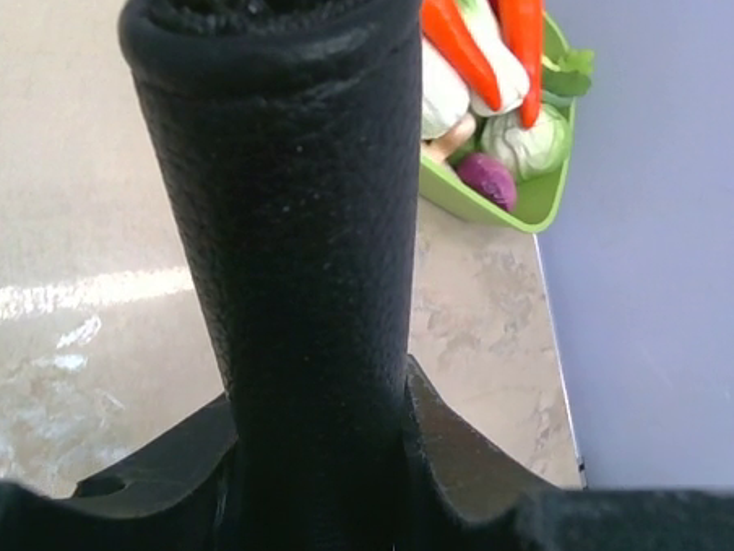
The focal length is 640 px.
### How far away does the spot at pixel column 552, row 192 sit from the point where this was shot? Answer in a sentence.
I'd say 68.2 cm.

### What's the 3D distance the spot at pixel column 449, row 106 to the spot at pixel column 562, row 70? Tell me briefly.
Around 22.2 cm.

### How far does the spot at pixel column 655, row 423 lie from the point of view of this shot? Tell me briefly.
Roughly 75.7 cm from the viewpoint.

